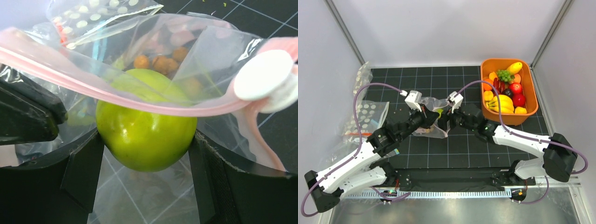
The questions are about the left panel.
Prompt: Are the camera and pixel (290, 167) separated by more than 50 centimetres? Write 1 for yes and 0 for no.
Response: 0

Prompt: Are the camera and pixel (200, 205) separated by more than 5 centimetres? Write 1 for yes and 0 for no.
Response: 1

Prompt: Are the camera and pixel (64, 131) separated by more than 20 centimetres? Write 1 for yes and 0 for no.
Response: 1

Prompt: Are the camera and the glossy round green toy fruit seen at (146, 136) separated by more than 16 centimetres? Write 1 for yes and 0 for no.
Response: 0

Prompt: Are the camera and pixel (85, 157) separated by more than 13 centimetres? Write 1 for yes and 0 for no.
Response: 0

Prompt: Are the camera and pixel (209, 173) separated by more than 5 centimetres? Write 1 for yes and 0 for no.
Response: 1

